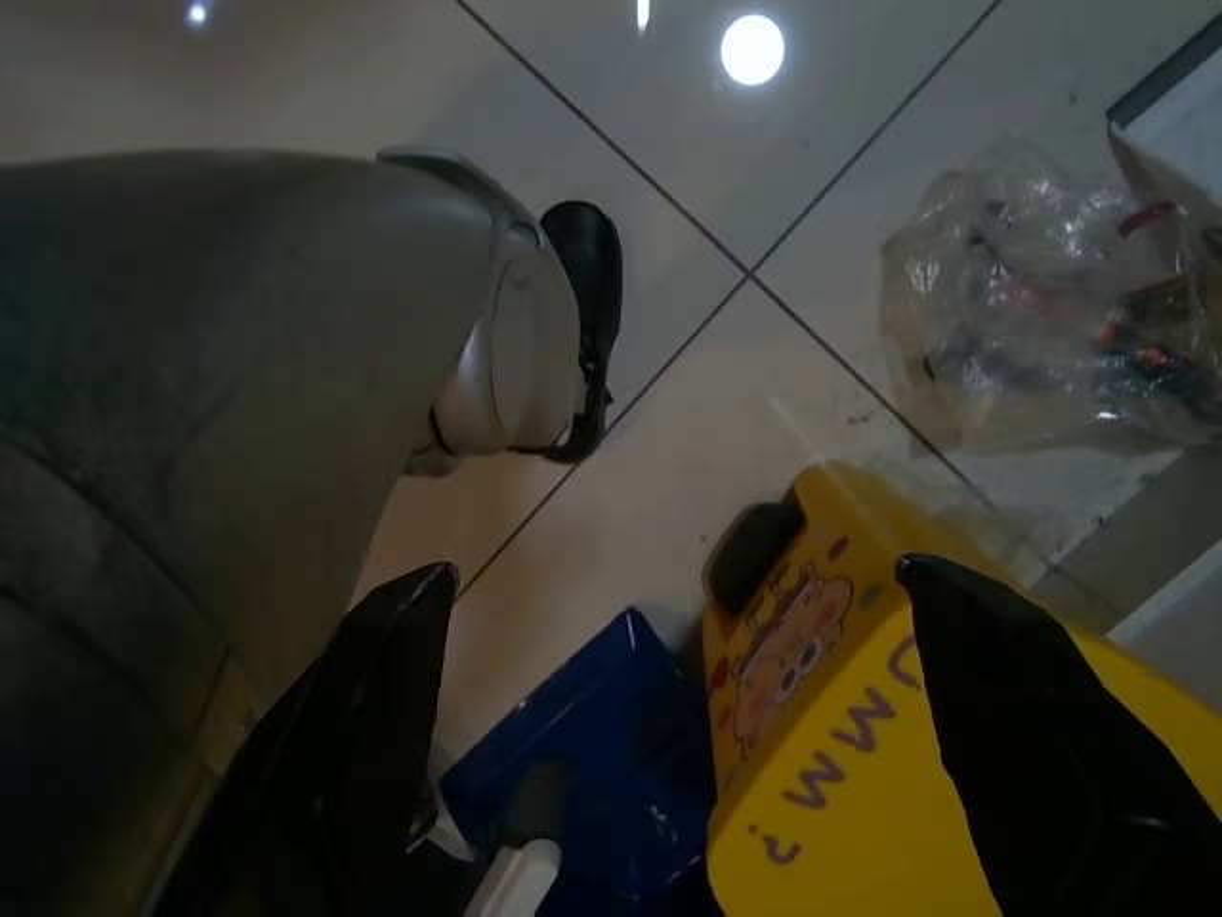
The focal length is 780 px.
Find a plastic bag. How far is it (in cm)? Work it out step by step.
Location: (1037, 314)
Edges: (1046, 156), (1054, 442)
Apparent size = sqrt((1054 - 1046)^2 + (442 - 156)^2) = 286 px
Real size: about 19.9 cm
Depth = focal length * real size / apparent size = 780 * 19.9 / 286 = 54.3 cm
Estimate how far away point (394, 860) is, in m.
0.084
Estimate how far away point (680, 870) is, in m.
0.720
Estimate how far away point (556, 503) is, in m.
0.631
